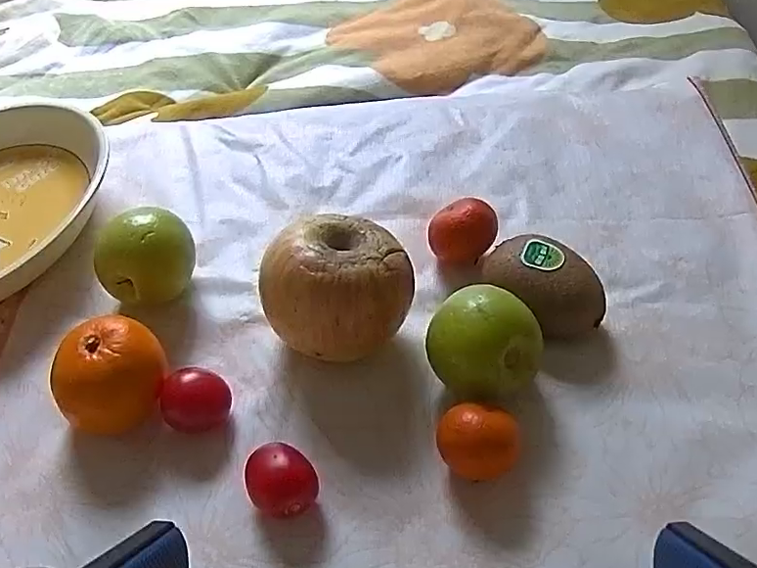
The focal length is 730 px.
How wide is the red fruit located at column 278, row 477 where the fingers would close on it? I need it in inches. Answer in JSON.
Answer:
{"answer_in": 1.2}
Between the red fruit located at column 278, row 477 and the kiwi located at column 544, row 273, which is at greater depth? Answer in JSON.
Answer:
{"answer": "kiwi"}
